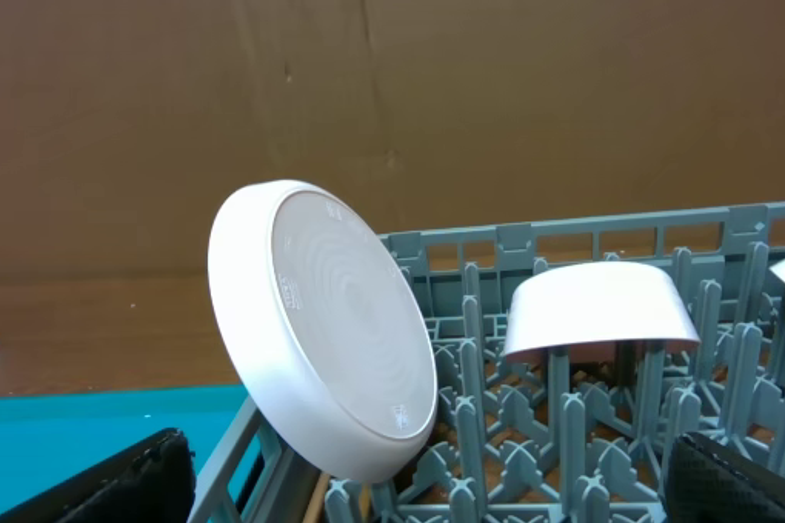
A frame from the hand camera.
- alignment move for the grey dish rack at [594, 509] (cm)? A rough figure will do. Use a full sentence.
- You point straight at the grey dish rack at [594, 509] after moving 7 cm right and 9 cm down.
- Along the direction of approach, how far does the grey dish rack at [594, 509] lie ahead of the tips (cm)? A rough figure will do. Use a full sentence.
- The grey dish rack at [594, 509] lies ahead of the gripper tips, along the gripper axis, by 7 cm.
